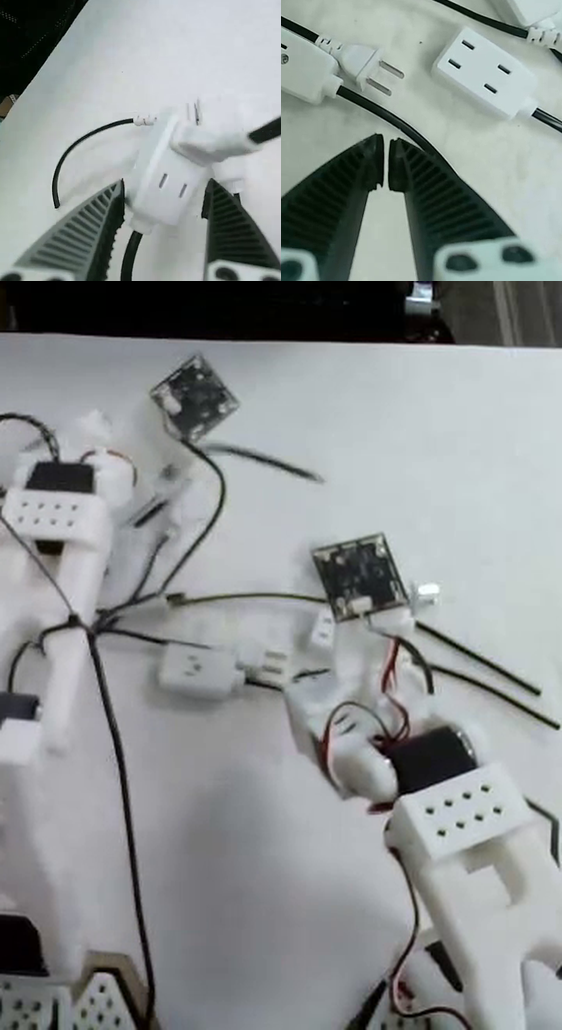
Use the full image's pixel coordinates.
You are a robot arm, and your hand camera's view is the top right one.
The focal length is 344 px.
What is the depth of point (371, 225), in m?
0.180
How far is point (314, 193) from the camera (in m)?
0.101
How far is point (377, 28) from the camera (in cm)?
20.5
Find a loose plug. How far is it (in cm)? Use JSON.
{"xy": [358, 66], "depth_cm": 19.2}
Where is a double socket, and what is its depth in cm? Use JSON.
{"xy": [485, 72], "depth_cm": 17.7}
